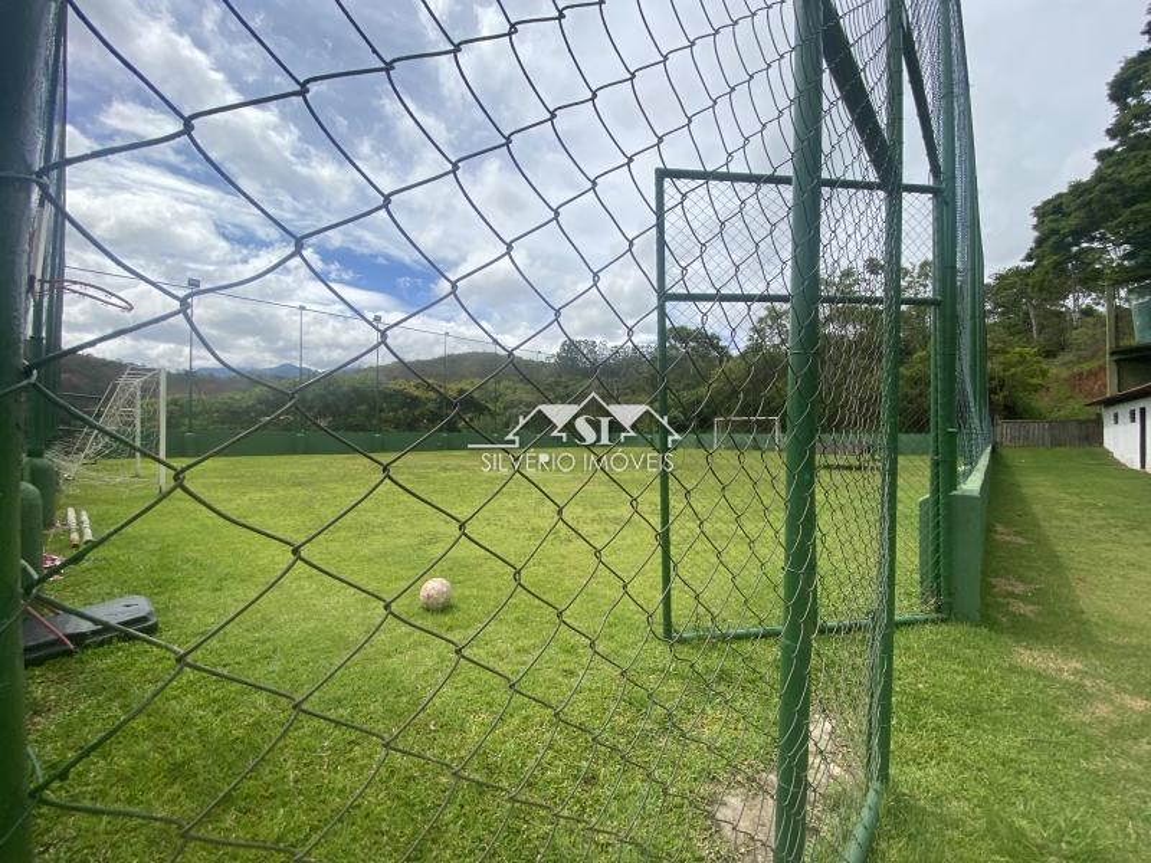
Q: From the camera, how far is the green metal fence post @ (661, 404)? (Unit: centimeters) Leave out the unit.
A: 382.0
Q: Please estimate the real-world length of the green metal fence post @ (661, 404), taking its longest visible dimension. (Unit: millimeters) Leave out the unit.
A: 2669
